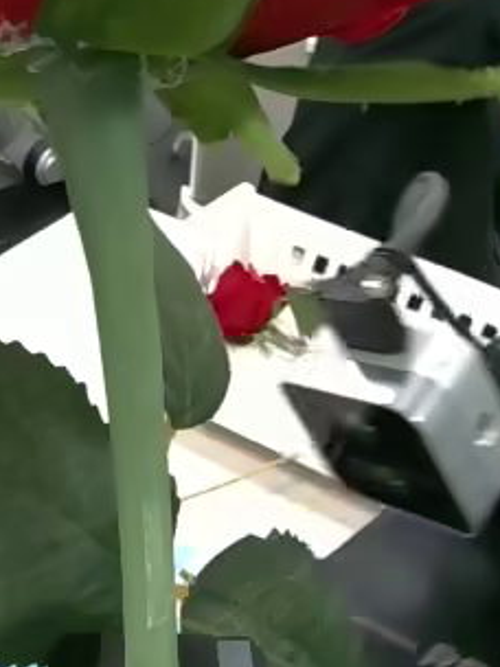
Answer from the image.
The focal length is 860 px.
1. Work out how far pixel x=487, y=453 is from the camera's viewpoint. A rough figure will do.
7in
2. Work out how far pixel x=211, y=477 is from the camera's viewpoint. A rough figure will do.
26in
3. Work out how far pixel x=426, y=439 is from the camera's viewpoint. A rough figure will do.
7in
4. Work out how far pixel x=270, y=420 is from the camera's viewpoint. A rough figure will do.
27in
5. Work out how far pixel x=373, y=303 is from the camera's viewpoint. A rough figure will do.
7in
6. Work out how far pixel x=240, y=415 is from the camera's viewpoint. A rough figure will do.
27in
